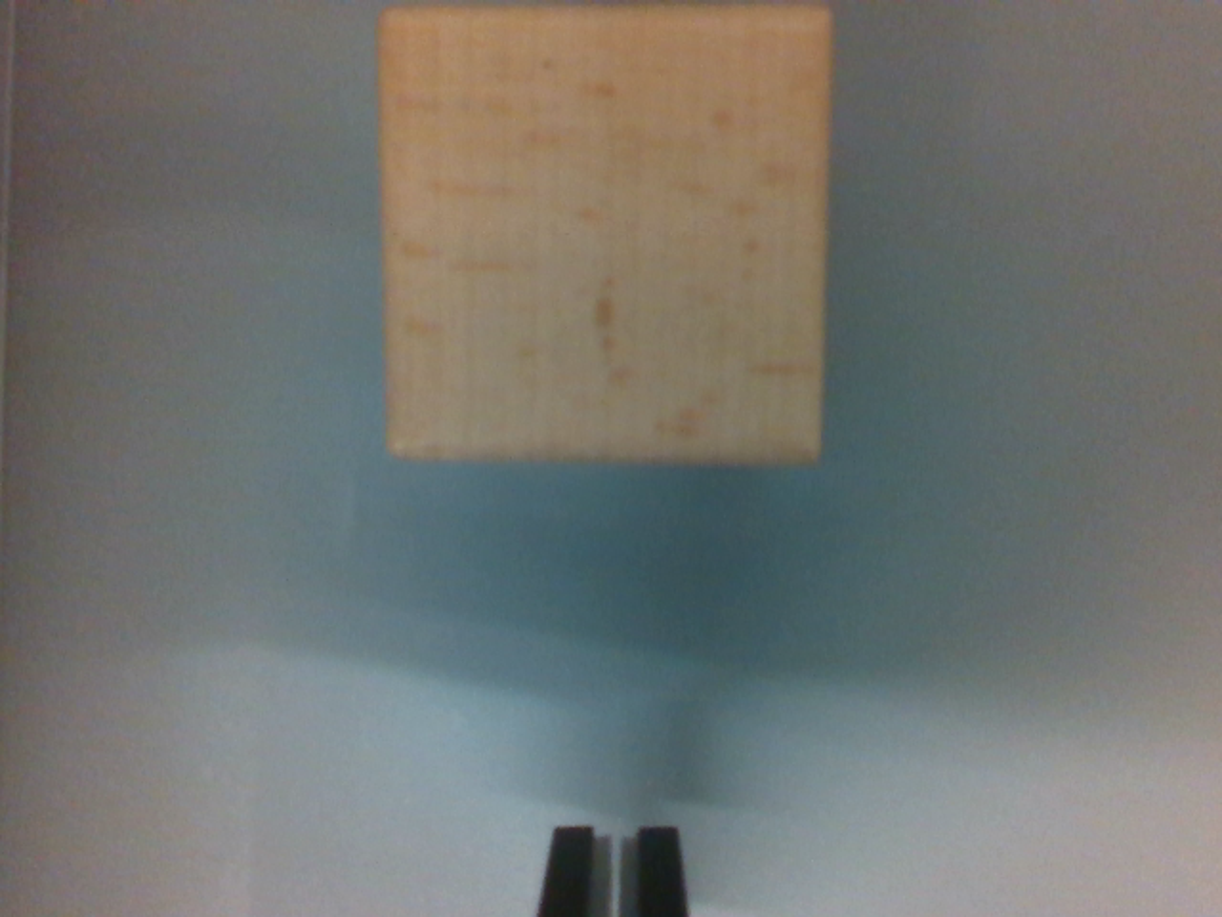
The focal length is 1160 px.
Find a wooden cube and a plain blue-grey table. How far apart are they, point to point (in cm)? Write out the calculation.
Wooden cube: pixel (608, 234), depth ≈ 11.3 cm
Plain blue-grey table: pixel (172, 572), depth ≈ 16.0 cm
Offset across the image ≈ 7.0 cm
Depth offset = 16.0 − 11.3 = 4.7 cm
Distance = √(offset across the image² + depth offset²) = √(7.0² + 4.7²) = 8.4 cm
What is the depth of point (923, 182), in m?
0.15
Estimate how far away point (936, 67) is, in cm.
15.3
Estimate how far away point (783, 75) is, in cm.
11.2
